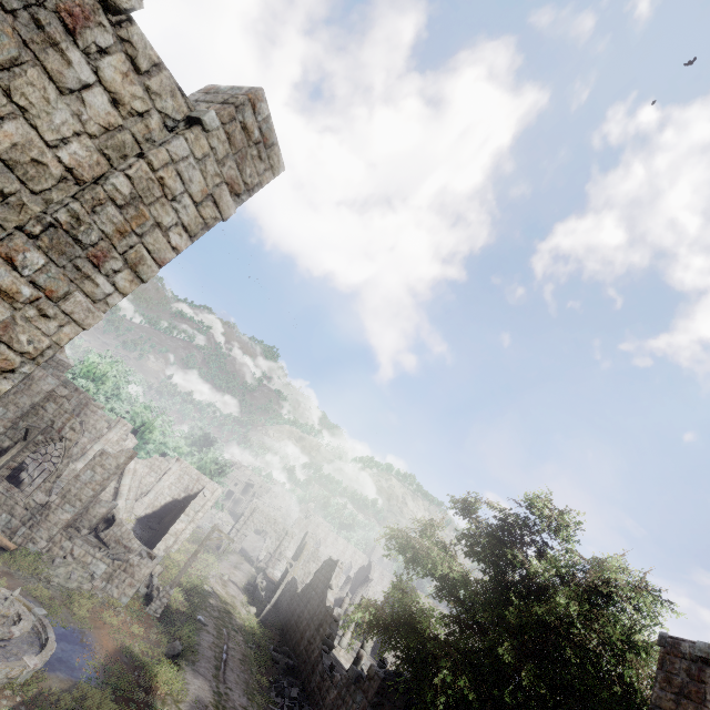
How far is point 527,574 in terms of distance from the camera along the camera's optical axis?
1285 centimetres

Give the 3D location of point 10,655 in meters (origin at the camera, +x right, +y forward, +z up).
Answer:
(-9.92, 10.23, -8.64)

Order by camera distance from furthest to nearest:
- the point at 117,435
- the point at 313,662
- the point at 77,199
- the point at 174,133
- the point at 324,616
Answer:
the point at 117,435, the point at 324,616, the point at 313,662, the point at 174,133, the point at 77,199

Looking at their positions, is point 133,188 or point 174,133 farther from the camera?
point 174,133

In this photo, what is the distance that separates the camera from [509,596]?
41.9 feet

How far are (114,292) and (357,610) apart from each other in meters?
12.0

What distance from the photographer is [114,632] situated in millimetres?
14680

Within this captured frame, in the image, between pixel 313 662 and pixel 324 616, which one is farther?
pixel 324 616

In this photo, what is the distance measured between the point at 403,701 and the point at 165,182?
19531 millimetres

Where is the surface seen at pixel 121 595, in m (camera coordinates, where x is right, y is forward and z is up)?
(-11.21, 17.05, -11.53)

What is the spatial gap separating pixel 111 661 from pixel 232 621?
1287cm

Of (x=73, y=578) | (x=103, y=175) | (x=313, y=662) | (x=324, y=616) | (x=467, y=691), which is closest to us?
(x=103, y=175)

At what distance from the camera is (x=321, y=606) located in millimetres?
25734

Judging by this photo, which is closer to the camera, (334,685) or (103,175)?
(103,175)

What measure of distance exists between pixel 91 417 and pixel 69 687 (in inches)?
1006

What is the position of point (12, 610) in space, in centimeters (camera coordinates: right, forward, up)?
(-1042, 1080, -778)

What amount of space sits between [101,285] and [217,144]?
8.74 feet

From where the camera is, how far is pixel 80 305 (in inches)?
181

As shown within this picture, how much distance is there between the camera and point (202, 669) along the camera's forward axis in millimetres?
16266

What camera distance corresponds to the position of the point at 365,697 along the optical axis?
14617 millimetres

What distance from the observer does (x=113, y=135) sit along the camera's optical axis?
4.46 metres

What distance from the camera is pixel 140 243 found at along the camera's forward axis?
4.96m

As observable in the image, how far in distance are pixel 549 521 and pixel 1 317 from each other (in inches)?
674
